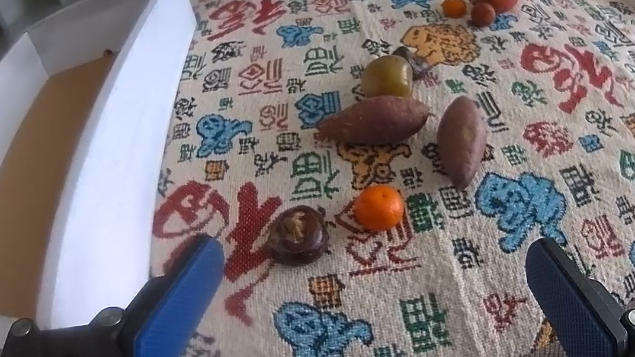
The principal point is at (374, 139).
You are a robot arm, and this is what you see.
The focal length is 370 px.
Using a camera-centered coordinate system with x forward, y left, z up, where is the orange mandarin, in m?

(0.243, -0.004, -0.049)

